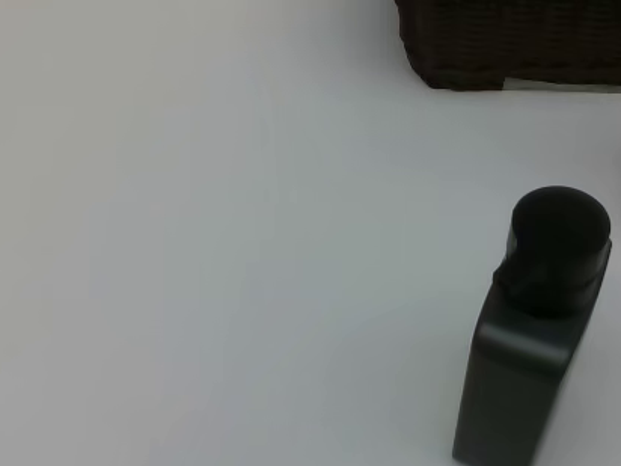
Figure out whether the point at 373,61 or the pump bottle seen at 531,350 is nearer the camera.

The pump bottle seen at 531,350

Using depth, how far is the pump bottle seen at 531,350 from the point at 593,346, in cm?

About 13.3 centimeters

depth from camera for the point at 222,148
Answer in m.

About 0.493 meters

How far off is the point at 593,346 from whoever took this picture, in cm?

About 41.2 centimeters

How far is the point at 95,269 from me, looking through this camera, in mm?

About 447 millimeters

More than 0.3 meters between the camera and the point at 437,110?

Yes

